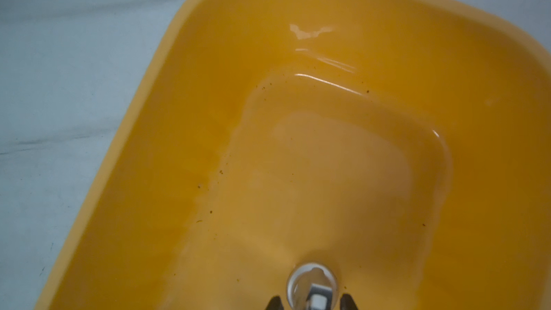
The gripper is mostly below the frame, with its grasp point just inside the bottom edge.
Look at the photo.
Is the storage box located at (202, 77) on the gripper's right or left side? Answer in JSON.

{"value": "left"}

What is the distance between the camera and the storage box located at (202, 77) (mm)? Answer in JSON.

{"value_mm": 113}

Please tell me how far I should go up or down in the gripper's frame to center on the storage box located at (202, 77). (Unit: mm) Answer in JSON. Use signs: + is down.

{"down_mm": -78}

